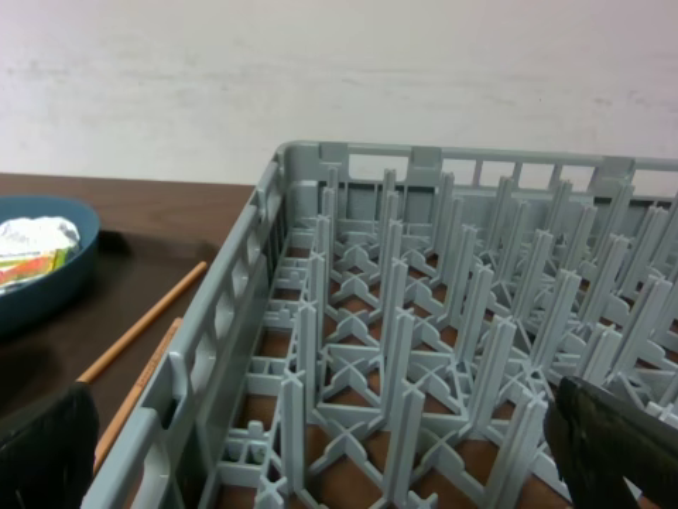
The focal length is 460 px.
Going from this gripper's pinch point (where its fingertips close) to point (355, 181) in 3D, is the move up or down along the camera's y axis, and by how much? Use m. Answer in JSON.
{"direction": "up", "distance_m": 0.112}

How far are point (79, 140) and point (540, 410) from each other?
2.107 feet

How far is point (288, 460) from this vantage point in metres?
0.238

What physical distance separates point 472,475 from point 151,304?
0.279m

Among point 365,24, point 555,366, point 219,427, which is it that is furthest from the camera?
point 365,24

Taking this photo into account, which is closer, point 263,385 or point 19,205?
point 263,385

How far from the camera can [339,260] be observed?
43.4 cm

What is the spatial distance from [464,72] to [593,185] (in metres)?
0.195

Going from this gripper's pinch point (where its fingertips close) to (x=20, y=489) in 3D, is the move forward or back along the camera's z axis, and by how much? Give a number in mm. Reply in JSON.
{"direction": "back", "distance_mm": 23}

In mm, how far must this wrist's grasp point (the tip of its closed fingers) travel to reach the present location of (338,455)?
188

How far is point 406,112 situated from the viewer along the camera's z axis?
570 mm

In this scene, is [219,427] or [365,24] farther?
[365,24]

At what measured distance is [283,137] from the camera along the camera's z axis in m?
0.595

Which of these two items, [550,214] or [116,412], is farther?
[550,214]

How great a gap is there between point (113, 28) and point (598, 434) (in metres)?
0.631

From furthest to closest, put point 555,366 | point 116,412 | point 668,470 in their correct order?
point 555,366
point 116,412
point 668,470

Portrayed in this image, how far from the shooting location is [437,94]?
55.8cm

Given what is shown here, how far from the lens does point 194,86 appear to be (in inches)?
22.29

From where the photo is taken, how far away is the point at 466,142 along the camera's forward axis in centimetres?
58.5

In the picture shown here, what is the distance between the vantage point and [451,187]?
0.477m

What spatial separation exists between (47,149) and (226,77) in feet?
0.935

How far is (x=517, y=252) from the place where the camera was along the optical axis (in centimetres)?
41.1

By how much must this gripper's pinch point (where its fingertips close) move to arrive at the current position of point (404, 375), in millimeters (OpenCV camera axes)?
(43, 35, 172)

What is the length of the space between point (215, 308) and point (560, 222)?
36.3 centimetres

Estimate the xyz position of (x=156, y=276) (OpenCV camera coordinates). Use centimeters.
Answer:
(-17.3, 2.1, 42.4)

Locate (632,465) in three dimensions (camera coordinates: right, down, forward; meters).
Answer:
(0.046, 0.033, 0.075)

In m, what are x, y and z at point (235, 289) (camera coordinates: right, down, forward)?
(-0.069, 0.023, 0.302)
